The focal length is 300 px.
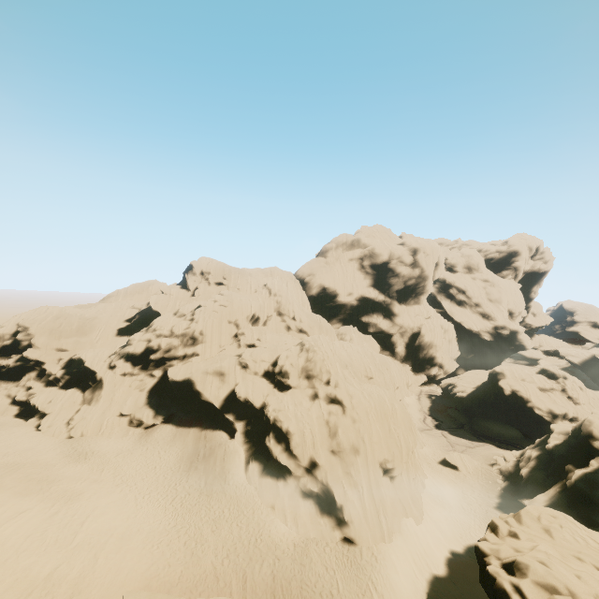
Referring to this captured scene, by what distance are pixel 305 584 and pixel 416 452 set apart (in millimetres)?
27216

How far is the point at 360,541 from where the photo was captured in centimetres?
2311

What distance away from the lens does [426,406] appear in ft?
204

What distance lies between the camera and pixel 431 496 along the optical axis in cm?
3291

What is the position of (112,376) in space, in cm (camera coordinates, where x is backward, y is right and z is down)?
(-4516, -2815, 1164)

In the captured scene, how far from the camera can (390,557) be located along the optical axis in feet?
73.6

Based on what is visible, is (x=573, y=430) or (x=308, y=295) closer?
(x=573, y=430)

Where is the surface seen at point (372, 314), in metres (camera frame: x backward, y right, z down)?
(-78.69, 19.06, 4.06)

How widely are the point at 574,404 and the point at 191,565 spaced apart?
2256 inches

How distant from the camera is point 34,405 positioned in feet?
145

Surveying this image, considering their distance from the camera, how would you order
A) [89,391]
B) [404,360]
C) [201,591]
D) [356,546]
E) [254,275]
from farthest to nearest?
[404,360] → [254,275] → [89,391] → [356,546] → [201,591]

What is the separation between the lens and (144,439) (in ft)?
122

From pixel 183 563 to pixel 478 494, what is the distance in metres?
32.9

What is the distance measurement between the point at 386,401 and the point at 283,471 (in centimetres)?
1318

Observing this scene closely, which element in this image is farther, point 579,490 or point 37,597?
point 579,490

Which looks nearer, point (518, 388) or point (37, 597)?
point (37, 597)

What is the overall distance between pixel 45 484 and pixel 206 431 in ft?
49.9

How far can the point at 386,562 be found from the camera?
2186cm

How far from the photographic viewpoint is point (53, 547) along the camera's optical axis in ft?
64.5

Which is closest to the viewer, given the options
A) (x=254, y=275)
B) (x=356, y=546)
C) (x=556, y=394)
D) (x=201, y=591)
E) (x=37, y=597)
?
(x=37, y=597)

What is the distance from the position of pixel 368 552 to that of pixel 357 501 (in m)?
3.34

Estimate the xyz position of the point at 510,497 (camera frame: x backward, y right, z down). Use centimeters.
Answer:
(-3391, 2389, 2241)

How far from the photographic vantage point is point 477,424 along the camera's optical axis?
169 feet
